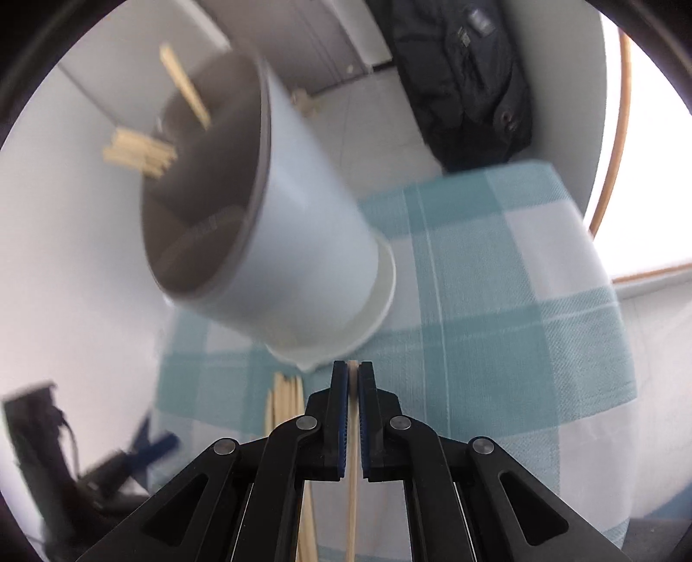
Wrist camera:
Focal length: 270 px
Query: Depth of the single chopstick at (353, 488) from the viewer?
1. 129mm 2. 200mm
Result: 1
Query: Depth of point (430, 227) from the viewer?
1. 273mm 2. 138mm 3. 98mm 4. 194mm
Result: 4
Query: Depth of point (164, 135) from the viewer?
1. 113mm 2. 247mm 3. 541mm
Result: 1
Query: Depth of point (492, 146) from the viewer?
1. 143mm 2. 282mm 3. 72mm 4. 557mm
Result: 2
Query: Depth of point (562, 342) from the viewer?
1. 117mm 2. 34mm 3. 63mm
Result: 1
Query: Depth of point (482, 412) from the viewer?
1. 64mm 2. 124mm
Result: 2
